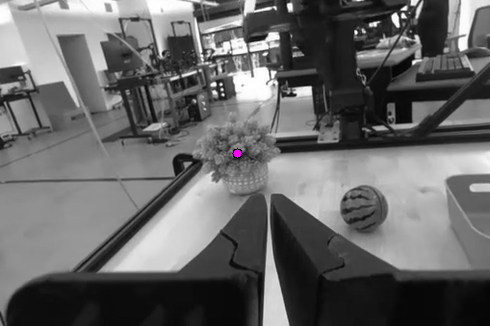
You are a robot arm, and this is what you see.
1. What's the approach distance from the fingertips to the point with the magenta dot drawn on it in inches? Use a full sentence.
Ignoring sideways offset, the point with the magenta dot drawn on it is ahead of the fingertips along the gripper's axis by 16.0 inches.
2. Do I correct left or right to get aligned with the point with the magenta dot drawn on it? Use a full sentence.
In this image, the point with the magenta dot drawn on it sits on the gripper's left.
